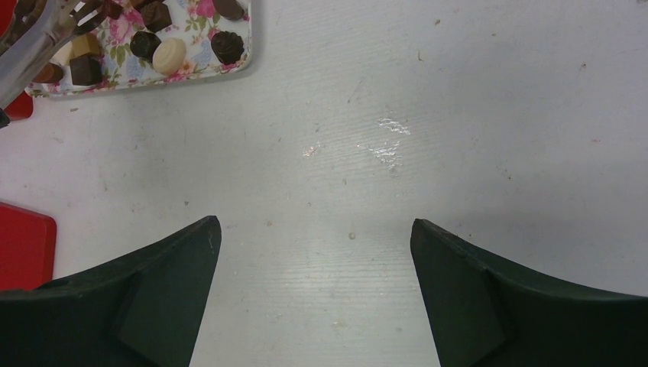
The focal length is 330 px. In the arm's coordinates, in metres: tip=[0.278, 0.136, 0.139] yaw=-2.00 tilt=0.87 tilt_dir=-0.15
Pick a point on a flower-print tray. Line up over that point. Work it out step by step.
Flower-print tray: pixel (129, 73)
Where the gripper would land: (367, 198)
Offset right in the image ~ -0.252 m
Offset up in the image ~ 0.125 m
Image right, in the arm's axes = (cos(yaw), sin(yaw)) = (cos(-2.00), sin(-2.00)) = (-0.416, -0.909)
Image up, in the arm's axes = (-sin(yaw), cos(yaw)) = (0.909, -0.416)
Move = offset right * image right + offset up * image up = -0.252 * (-0.416, -0.909) + 0.125 * (0.909, -0.416) = (0.218, 0.177) m
New position = tip + move = (0.278, 0.136) + (0.218, 0.177) = (0.496, 0.313) m
Distance to move = sqrt(0.218**2 + 0.177**2) = 0.281 m
Already lined up (within 0.02 m)? 0.281 >= 0.02, so no
